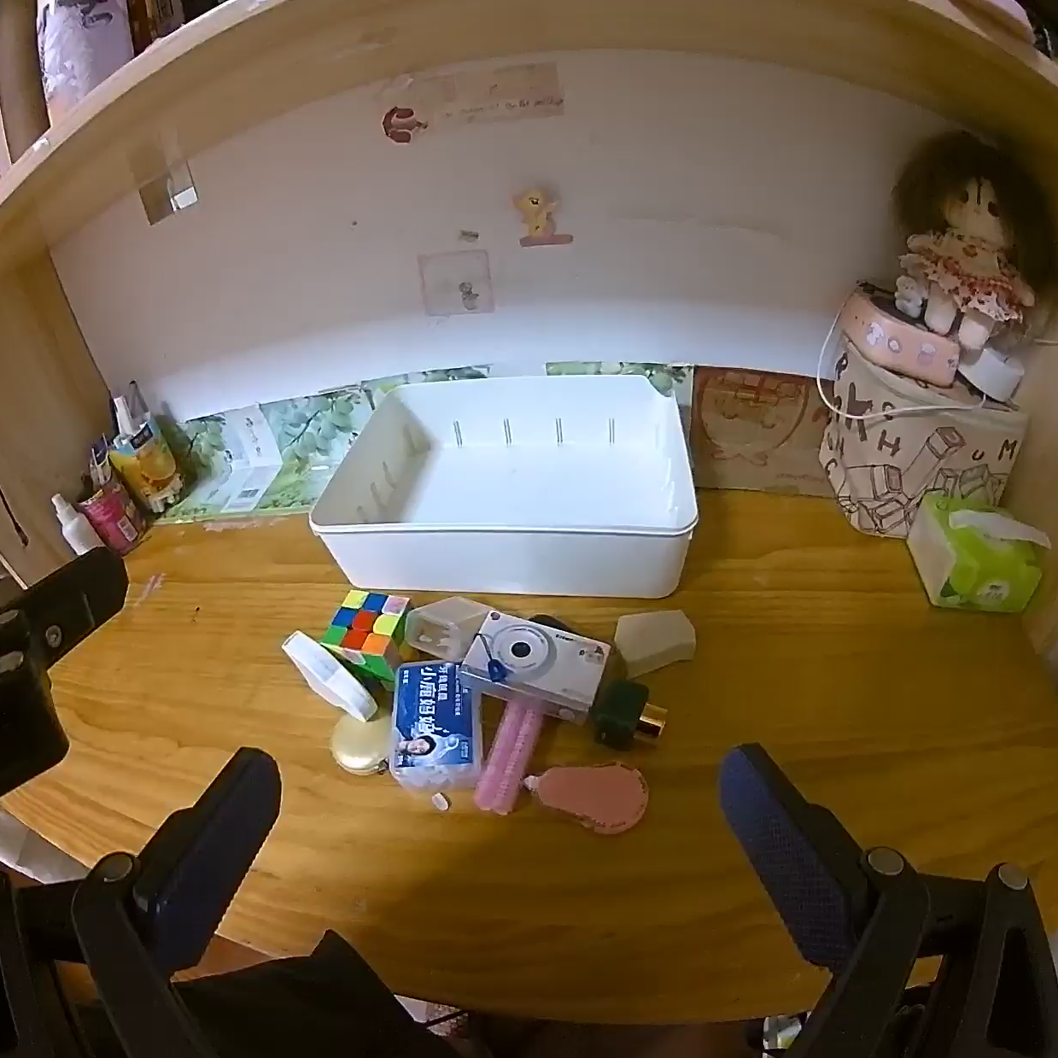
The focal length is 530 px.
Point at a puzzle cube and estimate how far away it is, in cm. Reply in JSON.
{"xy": [363, 636], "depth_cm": 37.0}
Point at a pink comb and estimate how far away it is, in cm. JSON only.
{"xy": [495, 794], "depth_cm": 32.0}
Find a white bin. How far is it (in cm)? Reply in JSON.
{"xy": [552, 486], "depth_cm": 53.5}
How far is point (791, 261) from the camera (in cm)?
37.4
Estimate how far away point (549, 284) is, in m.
0.448
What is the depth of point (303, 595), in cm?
48.8
